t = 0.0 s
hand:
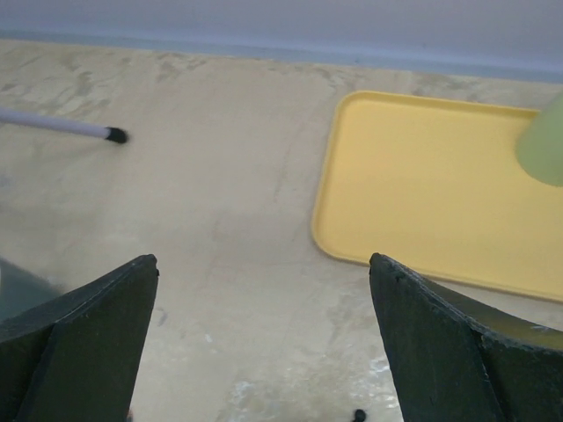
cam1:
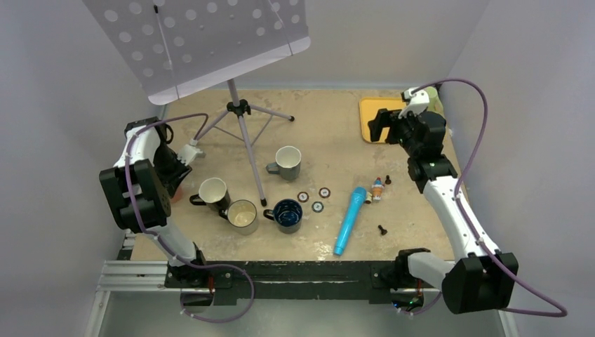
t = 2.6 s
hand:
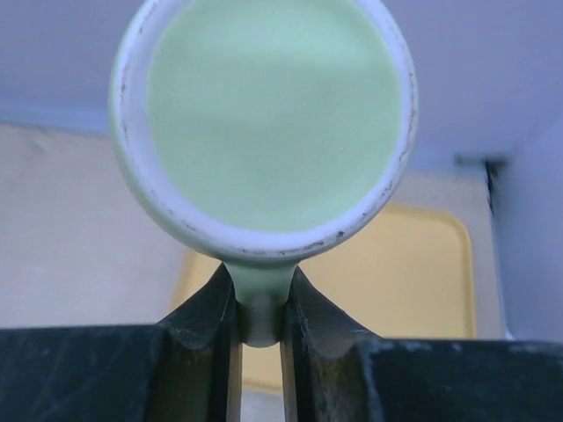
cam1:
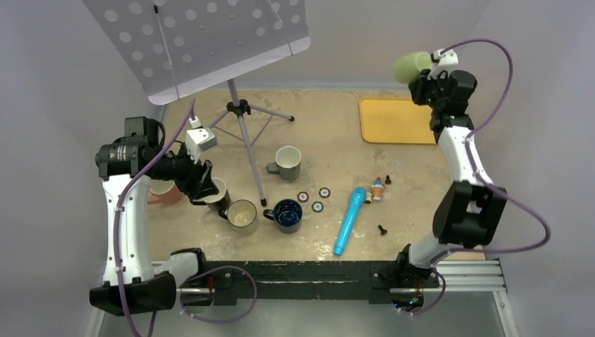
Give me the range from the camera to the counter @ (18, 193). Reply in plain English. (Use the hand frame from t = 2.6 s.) The counter @ (18, 193) appears at a camera distance of 46.0 cm.
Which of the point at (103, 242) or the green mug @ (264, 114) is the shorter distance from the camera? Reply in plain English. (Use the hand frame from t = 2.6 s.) Comparing the point at (103, 242) and the green mug @ (264, 114), the smaller distance from the camera belongs to the green mug @ (264, 114).
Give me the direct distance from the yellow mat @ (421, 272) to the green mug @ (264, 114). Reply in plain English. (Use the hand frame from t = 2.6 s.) The distance of the yellow mat @ (421, 272) from the green mug @ (264, 114) is about 38.2 cm.
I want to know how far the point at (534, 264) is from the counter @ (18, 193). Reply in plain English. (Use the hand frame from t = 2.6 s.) A straight line from the point at (534, 264) to the counter @ (18, 193) would be 59.6 cm long.
